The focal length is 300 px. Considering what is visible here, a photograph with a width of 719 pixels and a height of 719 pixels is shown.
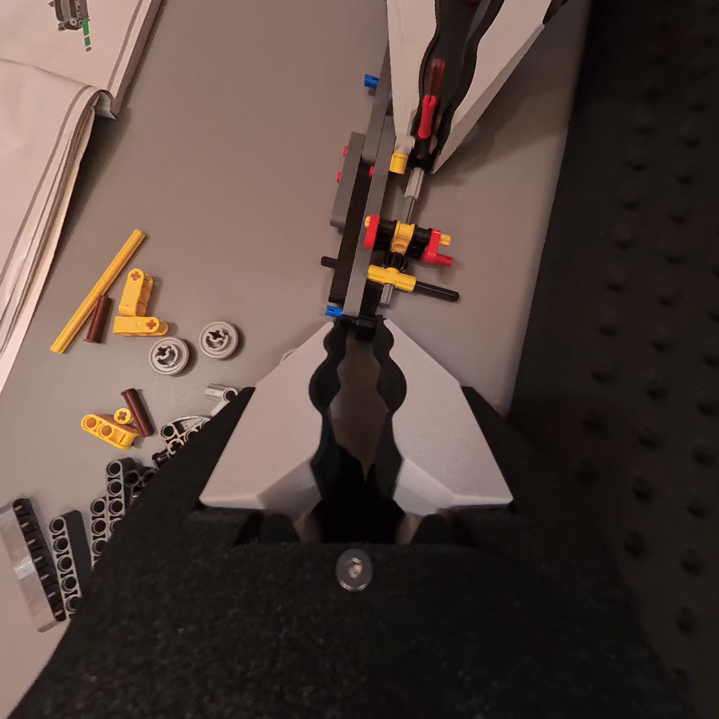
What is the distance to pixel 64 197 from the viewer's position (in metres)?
0.155

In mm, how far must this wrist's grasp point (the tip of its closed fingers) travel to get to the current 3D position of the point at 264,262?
62

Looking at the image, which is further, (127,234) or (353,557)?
(127,234)

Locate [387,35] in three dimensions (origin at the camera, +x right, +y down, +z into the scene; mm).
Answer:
(17, -195, 182)

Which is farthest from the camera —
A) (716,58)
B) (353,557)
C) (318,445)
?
(716,58)

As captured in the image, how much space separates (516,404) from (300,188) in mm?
158

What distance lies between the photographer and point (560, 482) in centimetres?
6.8

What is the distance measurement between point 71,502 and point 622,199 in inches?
11.61

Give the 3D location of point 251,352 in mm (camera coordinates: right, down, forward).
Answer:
(-54, -3, 151)

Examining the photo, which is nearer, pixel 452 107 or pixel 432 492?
pixel 432 492

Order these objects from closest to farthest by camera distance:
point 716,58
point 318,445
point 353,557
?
point 353,557
point 318,445
point 716,58

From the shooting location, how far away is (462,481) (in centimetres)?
6.8

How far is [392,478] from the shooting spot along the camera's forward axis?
2.82 inches

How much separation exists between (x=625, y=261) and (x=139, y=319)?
23.0 centimetres

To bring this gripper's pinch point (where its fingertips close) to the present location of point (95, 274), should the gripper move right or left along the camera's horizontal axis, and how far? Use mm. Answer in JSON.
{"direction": "left", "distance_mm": 136}

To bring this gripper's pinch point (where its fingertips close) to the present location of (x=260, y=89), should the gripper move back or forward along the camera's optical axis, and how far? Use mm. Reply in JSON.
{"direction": "forward", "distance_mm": 21}

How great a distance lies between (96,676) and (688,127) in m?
0.278

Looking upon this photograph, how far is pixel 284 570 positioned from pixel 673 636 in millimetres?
163

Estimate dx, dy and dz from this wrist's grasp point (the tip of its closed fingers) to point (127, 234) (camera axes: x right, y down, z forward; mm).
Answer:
(-122, -51, 6)

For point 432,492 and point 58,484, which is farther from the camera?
point 58,484

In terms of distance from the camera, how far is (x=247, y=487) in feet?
0.218

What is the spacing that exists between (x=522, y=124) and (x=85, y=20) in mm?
258

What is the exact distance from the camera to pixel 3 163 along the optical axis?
15.3cm

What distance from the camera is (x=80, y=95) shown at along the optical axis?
0.154 metres

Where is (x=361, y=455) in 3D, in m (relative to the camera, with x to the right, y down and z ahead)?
(0.001, 0.046, 0.144)

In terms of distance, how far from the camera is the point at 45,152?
5.99 inches

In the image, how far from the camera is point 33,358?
0.483 ft
